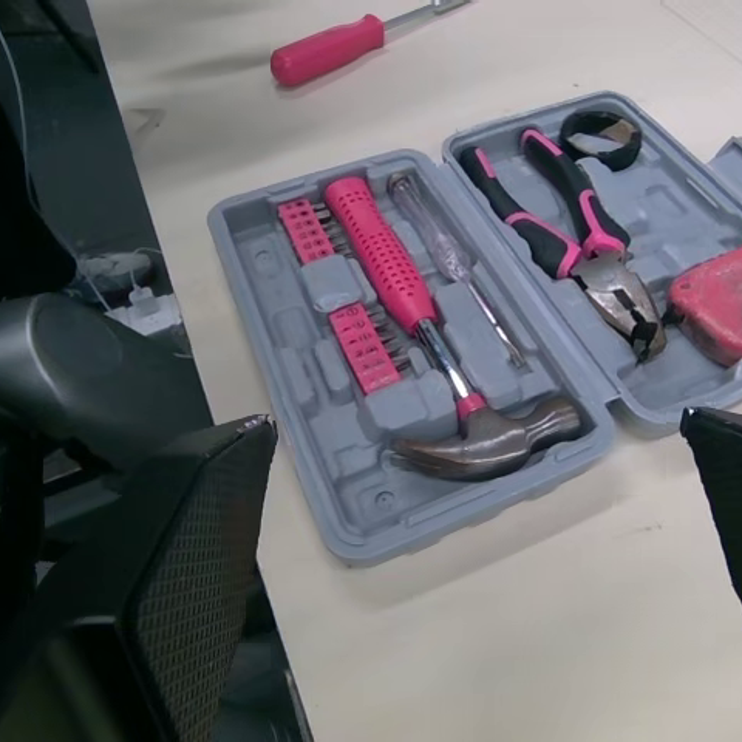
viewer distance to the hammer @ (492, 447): 23.3cm
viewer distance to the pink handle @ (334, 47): 40.4cm
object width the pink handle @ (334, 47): 2.5cm
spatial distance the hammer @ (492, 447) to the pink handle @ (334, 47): 31.2cm
